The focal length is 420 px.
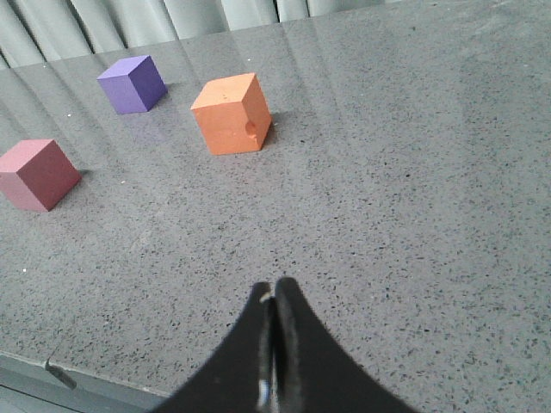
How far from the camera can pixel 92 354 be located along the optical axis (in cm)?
31.4

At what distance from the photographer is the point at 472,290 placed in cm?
26.6

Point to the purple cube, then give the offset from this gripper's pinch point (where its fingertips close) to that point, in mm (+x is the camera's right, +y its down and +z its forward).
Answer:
(133, 83), offset (-197, -189, 478)

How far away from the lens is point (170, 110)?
59.7 centimetres

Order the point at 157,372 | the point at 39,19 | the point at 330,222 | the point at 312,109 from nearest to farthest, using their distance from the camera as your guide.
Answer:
1. the point at 157,372
2. the point at 330,222
3. the point at 312,109
4. the point at 39,19

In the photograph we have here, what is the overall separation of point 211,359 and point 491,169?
1.064 ft

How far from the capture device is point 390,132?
1.357ft

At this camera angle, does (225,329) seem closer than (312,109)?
Yes

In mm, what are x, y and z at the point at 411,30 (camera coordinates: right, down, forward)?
(185, -222, 570)

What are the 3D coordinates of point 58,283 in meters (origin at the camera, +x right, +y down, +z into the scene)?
(-0.193, 0.079, 0.386)

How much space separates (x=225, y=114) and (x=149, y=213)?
127 millimetres

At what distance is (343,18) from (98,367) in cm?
59.3

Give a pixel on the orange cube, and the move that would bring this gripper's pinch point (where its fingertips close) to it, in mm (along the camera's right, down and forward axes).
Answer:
(232, 114), offset (-44, -116, 316)

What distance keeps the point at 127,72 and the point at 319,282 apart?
0.437 m

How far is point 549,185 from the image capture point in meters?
0.310

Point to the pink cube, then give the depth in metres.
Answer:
(37, 174), 0.470 metres

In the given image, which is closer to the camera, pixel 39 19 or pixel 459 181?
pixel 459 181

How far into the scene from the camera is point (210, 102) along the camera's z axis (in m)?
0.435

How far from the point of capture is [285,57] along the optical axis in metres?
0.626

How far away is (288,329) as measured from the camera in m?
0.087
